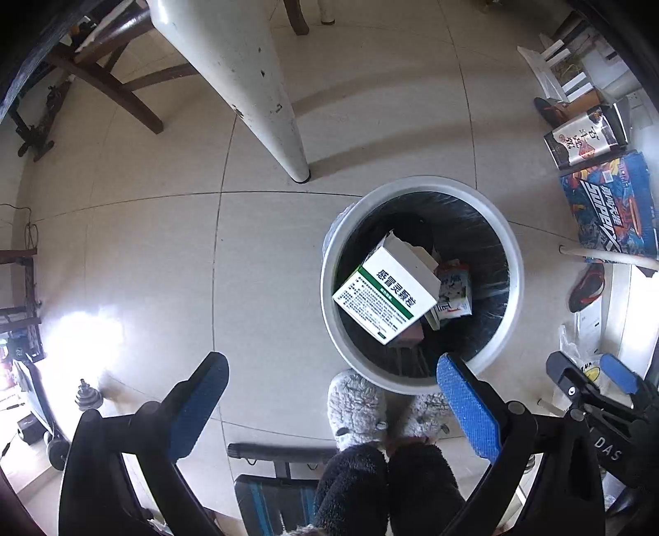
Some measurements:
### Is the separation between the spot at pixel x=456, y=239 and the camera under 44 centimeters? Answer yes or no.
Yes.

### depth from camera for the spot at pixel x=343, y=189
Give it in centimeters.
51.3 centimeters.

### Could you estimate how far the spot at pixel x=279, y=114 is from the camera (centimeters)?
23.2 centimeters.

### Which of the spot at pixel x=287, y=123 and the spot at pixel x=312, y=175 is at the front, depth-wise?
The spot at pixel x=287, y=123.

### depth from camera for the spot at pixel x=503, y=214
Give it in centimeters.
49.9 centimeters.

